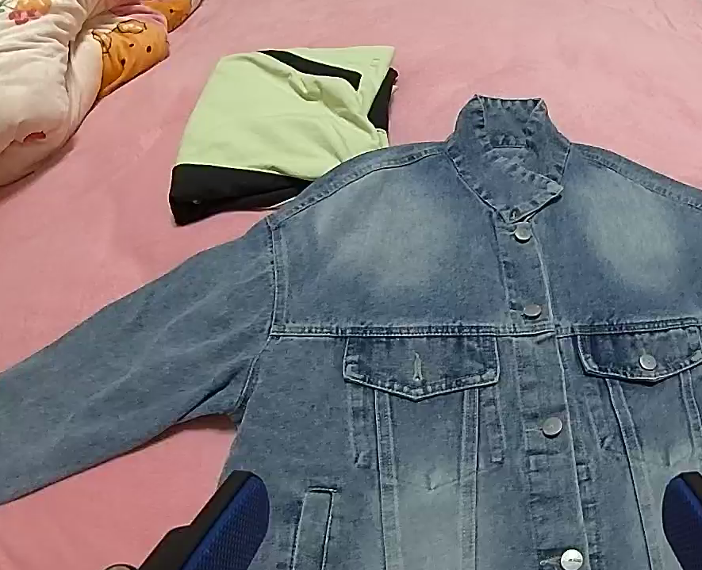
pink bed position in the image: (542, 34)
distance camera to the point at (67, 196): 0.642 m
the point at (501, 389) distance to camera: 0.334 m
